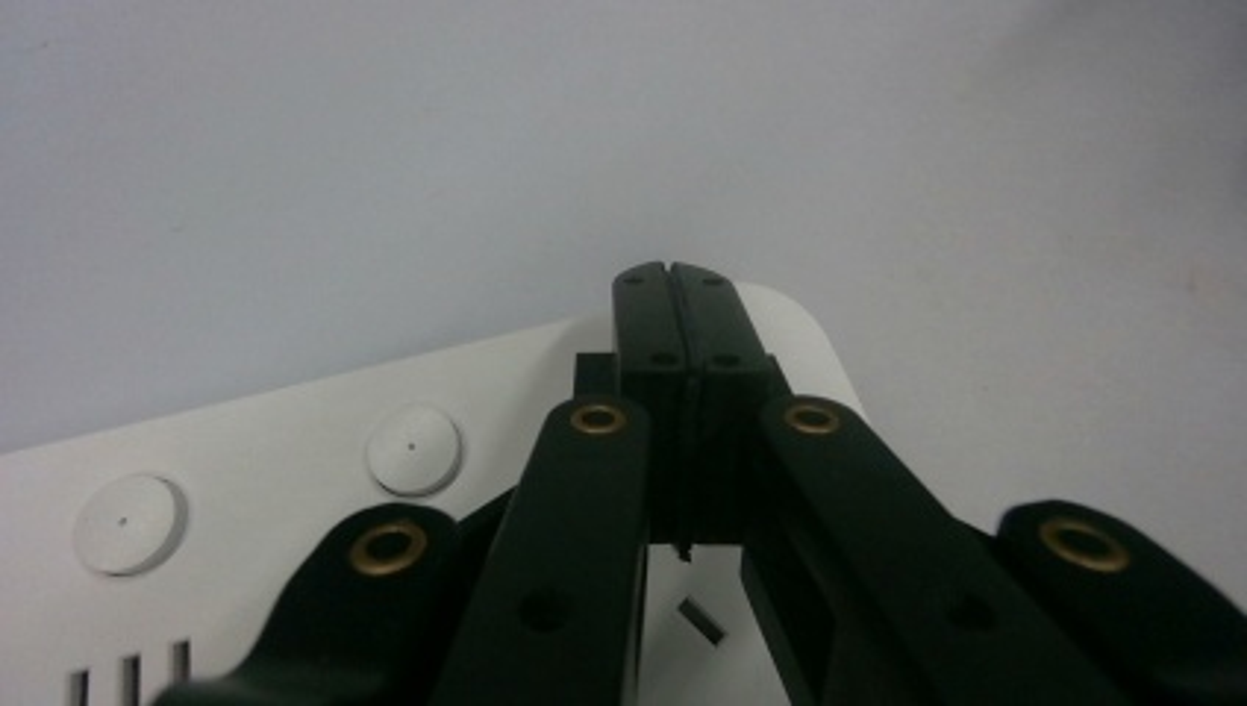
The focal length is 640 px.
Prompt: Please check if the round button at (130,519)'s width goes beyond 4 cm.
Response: Nope.

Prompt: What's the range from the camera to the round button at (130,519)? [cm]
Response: 9.3

